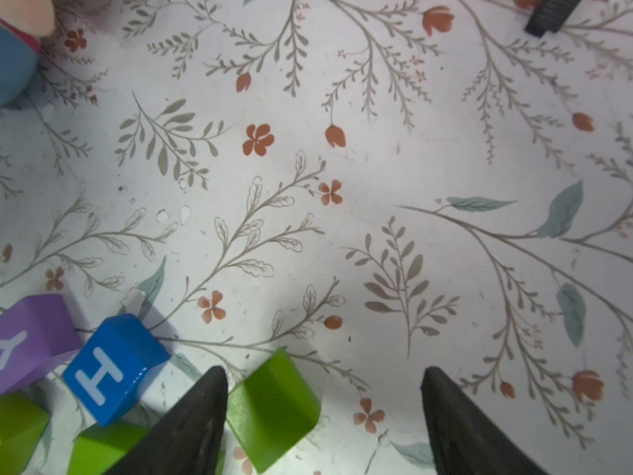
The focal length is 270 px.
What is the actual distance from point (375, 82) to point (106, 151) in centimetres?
14.7

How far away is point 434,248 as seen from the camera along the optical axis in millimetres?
118

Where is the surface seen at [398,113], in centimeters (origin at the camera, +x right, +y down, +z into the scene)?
(4.0, -5.6, 12.7)

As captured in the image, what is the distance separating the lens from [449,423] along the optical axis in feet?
0.253

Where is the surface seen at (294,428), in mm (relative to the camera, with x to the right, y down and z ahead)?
(-8, 69, 104)

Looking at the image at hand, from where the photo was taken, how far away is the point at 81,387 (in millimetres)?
117

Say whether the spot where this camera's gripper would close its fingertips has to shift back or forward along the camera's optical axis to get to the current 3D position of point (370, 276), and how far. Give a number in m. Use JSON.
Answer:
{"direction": "forward", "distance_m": 0.025}

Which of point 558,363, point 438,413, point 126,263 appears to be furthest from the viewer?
point 126,263

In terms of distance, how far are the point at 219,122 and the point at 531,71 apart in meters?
0.154

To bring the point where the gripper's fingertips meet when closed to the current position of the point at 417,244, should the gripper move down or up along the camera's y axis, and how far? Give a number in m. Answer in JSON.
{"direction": "up", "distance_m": 0.047}

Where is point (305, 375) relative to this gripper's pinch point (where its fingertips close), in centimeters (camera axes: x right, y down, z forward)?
(-0.8, 0.8, 2.4)

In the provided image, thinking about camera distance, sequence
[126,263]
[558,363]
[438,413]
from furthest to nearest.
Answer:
[126,263]
[558,363]
[438,413]

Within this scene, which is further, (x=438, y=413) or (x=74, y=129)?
(x=74, y=129)

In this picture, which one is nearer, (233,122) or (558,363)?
(558,363)

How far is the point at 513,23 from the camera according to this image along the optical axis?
12.4 cm

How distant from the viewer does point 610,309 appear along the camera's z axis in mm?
106

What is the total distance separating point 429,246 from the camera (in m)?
0.119

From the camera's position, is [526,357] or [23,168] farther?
[23,168]

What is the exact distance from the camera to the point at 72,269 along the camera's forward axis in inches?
5.59

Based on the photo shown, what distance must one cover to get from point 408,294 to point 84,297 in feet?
0.525

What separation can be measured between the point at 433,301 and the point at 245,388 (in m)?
0.086

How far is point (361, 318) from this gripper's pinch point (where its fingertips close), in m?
0.033

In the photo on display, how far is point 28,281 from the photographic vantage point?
0.145m

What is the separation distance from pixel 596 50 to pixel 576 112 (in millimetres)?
30

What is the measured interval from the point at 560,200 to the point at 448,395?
0.317 feet

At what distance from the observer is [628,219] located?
0.109 metres

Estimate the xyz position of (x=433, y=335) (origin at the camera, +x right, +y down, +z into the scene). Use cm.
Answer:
(5.1, 3.9, 11.5)
